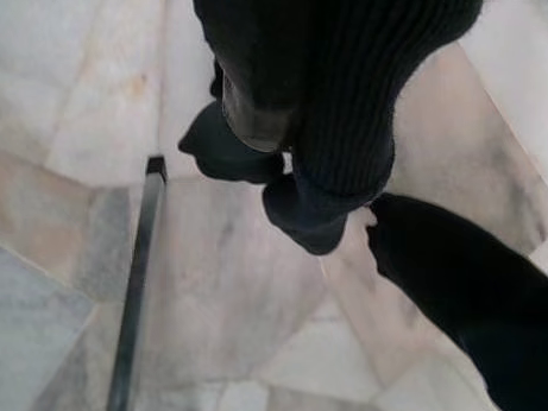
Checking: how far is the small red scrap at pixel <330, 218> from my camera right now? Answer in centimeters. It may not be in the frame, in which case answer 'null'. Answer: null
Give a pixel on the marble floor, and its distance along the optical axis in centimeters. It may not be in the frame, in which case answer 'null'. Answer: <20, 115>, 63.6 centimetres
